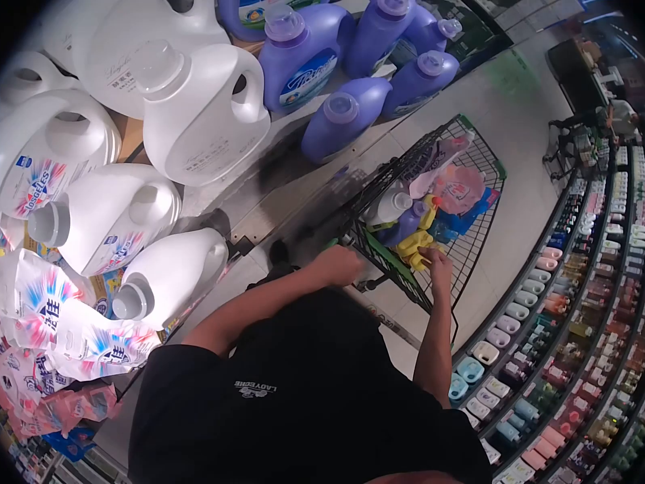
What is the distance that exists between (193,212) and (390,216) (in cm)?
60.8

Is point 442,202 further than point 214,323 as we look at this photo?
Yes

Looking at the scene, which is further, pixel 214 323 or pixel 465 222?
pixel 465 222

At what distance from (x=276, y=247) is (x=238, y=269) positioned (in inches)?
10.34

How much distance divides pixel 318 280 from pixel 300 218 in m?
1.020

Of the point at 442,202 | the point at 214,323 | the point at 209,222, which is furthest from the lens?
the point at 442,202

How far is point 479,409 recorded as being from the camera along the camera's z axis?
117.5 cm

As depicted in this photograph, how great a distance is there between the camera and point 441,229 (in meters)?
0.963

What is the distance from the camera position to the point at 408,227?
0.916 m

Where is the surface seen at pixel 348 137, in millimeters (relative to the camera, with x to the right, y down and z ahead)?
(49, -202, 446)

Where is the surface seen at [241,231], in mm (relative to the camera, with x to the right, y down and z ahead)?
(-204, -29, 605)

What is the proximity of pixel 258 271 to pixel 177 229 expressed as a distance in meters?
0.940

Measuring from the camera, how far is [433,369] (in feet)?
1.457

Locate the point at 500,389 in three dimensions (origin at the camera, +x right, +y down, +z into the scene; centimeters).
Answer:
(124.8, 102.0, 116.4)

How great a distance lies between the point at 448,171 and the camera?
999 millimetres

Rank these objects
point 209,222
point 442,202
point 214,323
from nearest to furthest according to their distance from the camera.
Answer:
point 214,323
point 209,222
point 442,202

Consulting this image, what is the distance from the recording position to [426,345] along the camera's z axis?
49.7cm

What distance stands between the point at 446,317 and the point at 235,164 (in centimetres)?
57.5

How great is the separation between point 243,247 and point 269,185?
0.171 meters

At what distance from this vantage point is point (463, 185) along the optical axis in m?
0.920

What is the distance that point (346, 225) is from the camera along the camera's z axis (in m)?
1.370

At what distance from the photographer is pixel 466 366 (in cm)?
150.7
